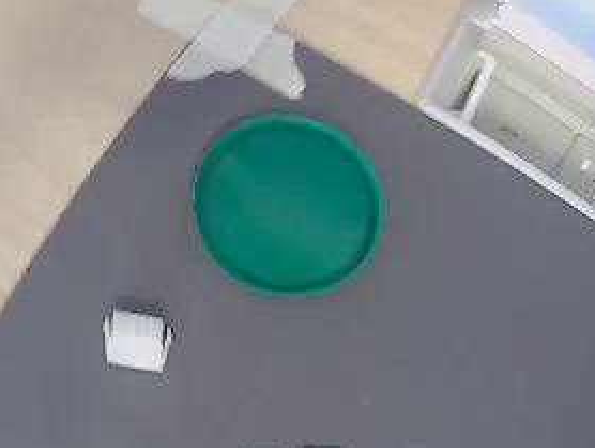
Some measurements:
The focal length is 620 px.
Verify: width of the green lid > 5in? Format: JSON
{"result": false}
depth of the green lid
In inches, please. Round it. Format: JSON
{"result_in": 11}
